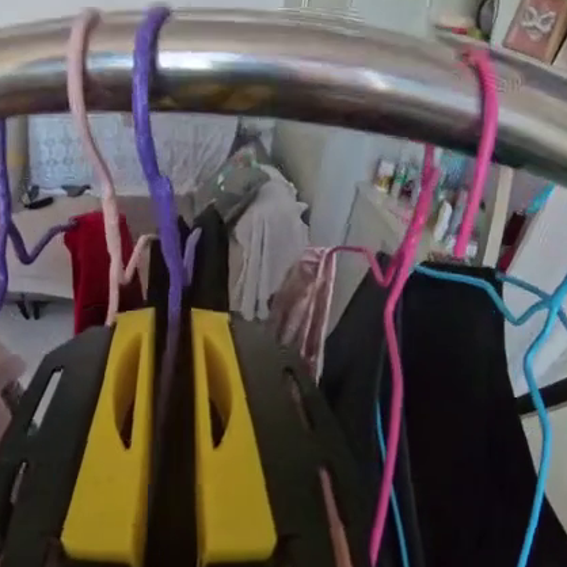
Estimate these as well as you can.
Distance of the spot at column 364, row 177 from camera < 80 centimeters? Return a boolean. false
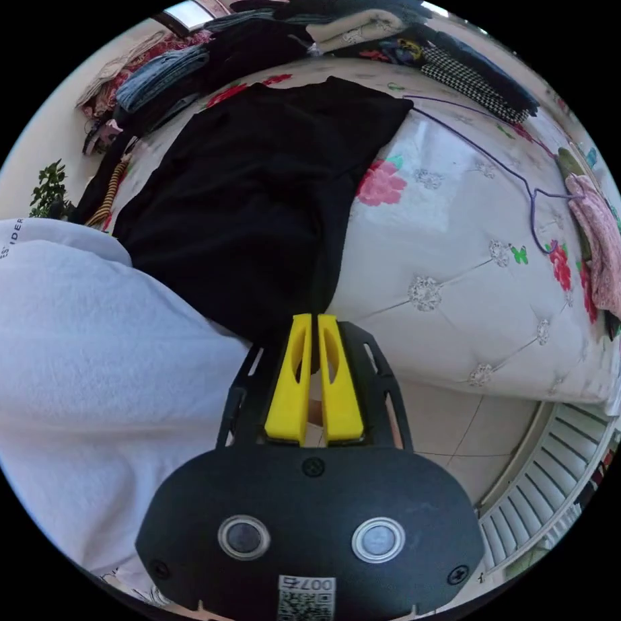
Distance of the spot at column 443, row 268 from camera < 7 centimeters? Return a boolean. false
